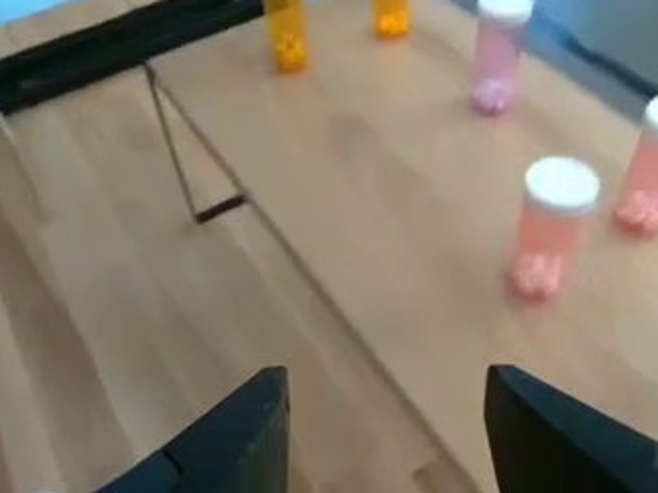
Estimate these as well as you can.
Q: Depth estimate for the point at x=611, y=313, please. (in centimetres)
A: 27.0
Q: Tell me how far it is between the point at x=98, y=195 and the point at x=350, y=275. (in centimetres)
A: 34.3
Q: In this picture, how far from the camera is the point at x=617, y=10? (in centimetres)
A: 221.5
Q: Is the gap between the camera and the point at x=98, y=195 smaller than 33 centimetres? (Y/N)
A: N
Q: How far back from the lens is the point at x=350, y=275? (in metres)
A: 0.294
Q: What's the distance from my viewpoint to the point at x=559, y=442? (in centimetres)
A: 7.7
